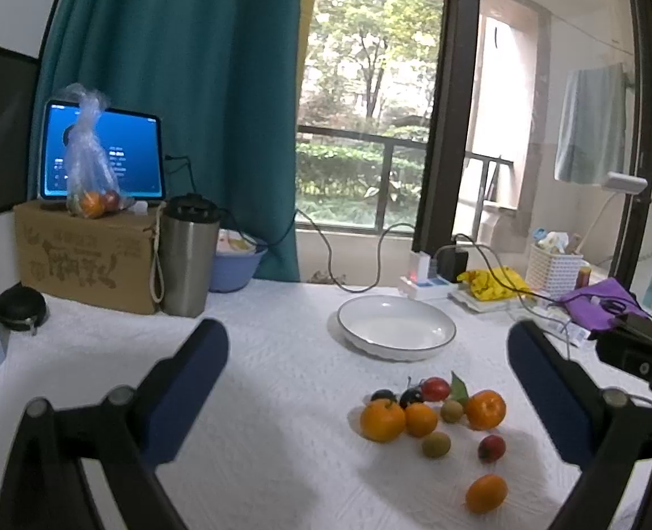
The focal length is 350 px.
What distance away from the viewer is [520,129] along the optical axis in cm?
77.1

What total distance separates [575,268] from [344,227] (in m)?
0.54

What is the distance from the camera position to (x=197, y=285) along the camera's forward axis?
477mm

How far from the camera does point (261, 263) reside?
2.185 feet

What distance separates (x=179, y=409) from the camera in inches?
3.15

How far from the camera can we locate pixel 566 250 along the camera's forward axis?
641 millimetres

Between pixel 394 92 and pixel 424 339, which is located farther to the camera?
pixel 394 92

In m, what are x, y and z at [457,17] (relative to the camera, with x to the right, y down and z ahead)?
(0.287, -0.557, 0.596)

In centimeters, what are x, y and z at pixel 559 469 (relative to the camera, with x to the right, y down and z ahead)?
(22.1, 21.4, 24.3)

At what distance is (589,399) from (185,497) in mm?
275

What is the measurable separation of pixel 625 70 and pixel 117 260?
1568mm

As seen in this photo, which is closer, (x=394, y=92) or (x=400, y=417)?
(x=400, y=417)

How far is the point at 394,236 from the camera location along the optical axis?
2.739 ft

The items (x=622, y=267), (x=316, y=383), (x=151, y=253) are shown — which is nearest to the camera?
(x=316, y=383)

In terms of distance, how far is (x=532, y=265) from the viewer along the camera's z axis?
0.68 meters

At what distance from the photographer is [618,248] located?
0.92m

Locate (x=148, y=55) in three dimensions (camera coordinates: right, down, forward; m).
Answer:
(-0.354, -0.379, 0.508)

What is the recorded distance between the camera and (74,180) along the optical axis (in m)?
0.40

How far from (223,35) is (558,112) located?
2.968 ft

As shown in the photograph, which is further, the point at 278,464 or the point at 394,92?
the point at 394,92

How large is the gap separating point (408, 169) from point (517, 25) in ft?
1.71

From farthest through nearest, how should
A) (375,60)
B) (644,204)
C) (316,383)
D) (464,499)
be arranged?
(644,204)
(375,60)
(316,383)
(464,499)

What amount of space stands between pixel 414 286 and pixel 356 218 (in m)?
0.23
